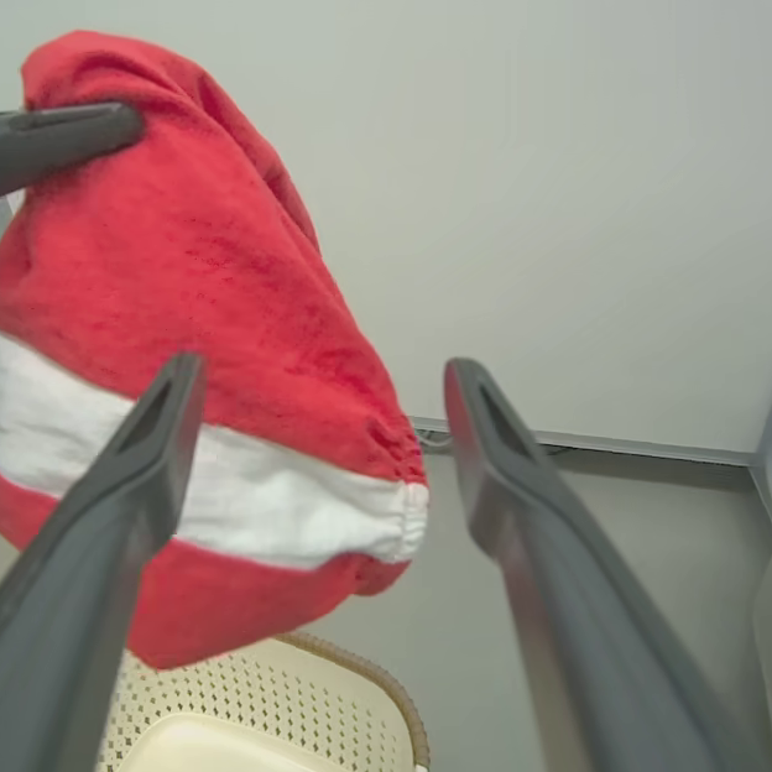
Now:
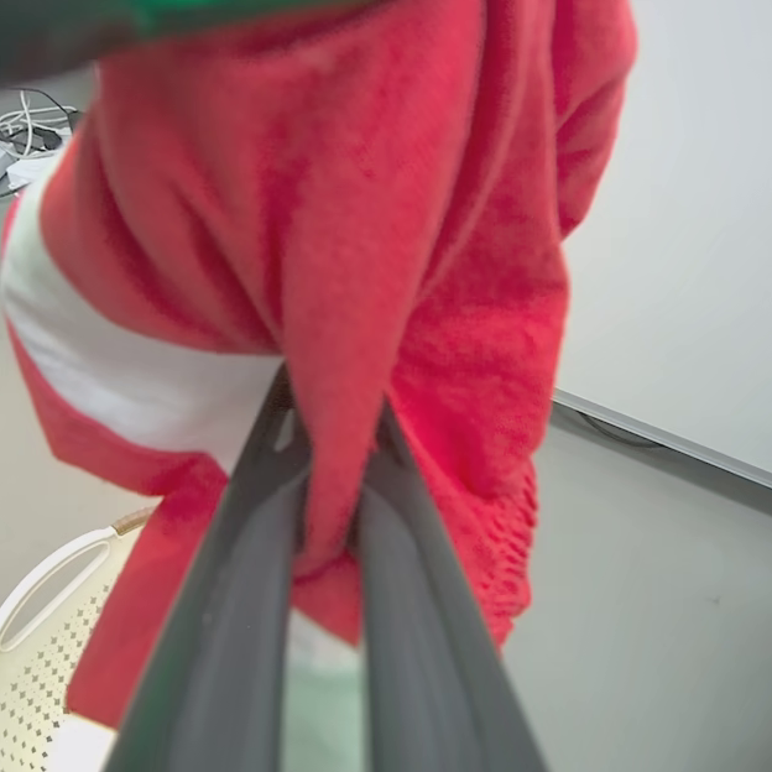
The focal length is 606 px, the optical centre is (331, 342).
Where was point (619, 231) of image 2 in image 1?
[462, 275]
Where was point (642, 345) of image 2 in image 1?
[513, 363]
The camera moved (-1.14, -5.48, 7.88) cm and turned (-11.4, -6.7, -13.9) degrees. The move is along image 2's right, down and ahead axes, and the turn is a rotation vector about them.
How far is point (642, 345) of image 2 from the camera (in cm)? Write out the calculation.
Same point in image 1: (513, 363)
Lens distortion: small
Corrected for the turn = (513, 363) rotated by (11.4, 6.7, 13.9) degrees = (598, 295)
Disparity in y = 295 − 345 = -50 px
Pixels from centre = 295 − 342 = -47 px
Depth = (focal length × move down − pixels from centre × move ahead) / disparity = (606 × (-5.48) − (-47) × 7.88) / (-50) = (-3320.88 − (-370.36)) / (-50) = -2950.52 / (-50) = 59.0 cm
